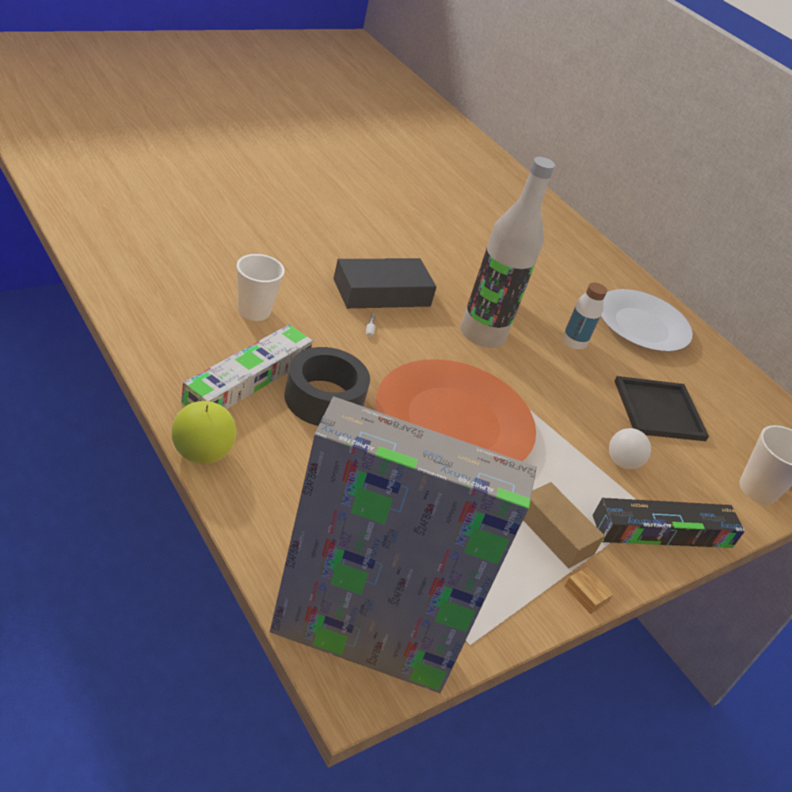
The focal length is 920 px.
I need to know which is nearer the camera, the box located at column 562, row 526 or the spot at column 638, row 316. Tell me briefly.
That would be the box located at column 562, row 526.
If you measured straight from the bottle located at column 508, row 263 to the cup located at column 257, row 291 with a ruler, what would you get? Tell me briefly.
About 1.2 ft apart.
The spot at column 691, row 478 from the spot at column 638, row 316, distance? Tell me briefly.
Approximately 1.2 ft.
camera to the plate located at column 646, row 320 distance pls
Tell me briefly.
Maybe 5.2 ft.
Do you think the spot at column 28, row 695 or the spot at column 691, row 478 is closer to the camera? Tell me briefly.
The spot at column 691, row 478 is closest.
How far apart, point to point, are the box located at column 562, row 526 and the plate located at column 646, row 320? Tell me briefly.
I'd say 1.9 ft.
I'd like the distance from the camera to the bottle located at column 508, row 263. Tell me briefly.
That's 4.4 ft.
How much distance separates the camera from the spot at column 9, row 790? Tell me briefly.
It's 4.6 ft away.
